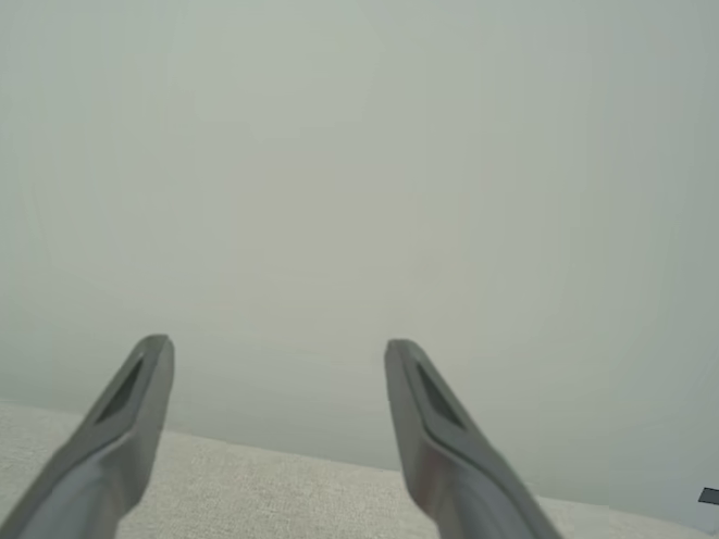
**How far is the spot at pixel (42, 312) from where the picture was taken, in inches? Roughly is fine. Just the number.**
26

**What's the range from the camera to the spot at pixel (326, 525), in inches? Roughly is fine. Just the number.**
15

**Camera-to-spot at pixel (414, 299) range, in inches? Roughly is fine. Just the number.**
24

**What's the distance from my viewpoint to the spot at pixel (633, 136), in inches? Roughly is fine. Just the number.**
22

